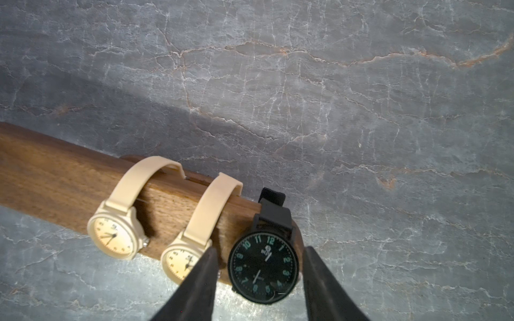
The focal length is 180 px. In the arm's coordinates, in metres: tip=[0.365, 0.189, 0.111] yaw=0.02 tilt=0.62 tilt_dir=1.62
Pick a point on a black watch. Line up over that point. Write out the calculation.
Black watch: at (263, 258)
Spot straight below the gripper: (259, 258)
Offset right in the image ≈ 0.002 m
Offset up in the image ≈ 0.004 m
Image right, in the arm's axes = (cos(yaw), sin(yaw)) = (cos(0.02), sin(0.02)) = (1.000, 0.020)
Image up, in the arm's axes = (-sin(yaw), cos(yaw)) = (-0.020, 1.000)
Move = offset right * image right + offset up * image up = 0.002 * (1.000, 0.020) + 0.004 * (-0.020, 1.000) = (0.002, 0.004) m
Target = tip + move = (0.365, 0.189) + (0.002, 0.004) = (0.367, 0.193) m
Distance to move = sqrt(0.002^2 + 0.004^2) = 0.004 m
Lined up already (within 0.02 m)? 0.004 < 0.02, so yes
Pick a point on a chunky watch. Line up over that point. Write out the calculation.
Chunky watch: at (182, 253)
Spot straight below the gripper: (259, 258)
Offset right in the image ≈ -0.043 m
Offset up in the image ≈ 0.001 m
Image right, in the arm's axes = (cos(yaw), sin(yaw)) = (cos(0.02), sin(0.02)) = (1.000, 0.020)
Image up, in the arm's axes = (-sin(yaw), cos(yaw)) = (-0.020, 1.000)
Move = offset right * image right + offset up * image up = -0.043 * (1.000, 0.020) + 0.001 * (-0.020, 1.000) = (-0.043, 0.000) m
Target = tip + move = (0.365, 0.189) + (-0.043, 0.000) = (0.322, 0.189) m
Distance to move = sqrt((-0.043)^2 + 0.000^2) = 0.043 m
Lined up already (within 0.02 m)? 0.043 >= 0.02, so no
